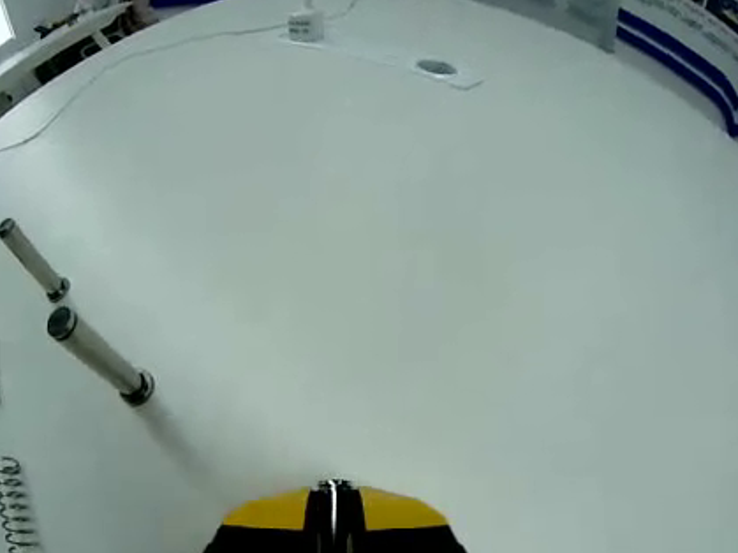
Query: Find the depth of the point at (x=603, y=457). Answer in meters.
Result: 0.122m
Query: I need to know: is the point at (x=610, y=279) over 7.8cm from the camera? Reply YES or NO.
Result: YES
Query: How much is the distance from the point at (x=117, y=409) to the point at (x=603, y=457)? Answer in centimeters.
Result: 21.1cm
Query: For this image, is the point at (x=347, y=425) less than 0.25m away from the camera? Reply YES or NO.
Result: YES
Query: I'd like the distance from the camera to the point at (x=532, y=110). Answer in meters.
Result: 0.302m
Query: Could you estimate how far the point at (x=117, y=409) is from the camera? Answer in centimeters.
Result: 12.4cm
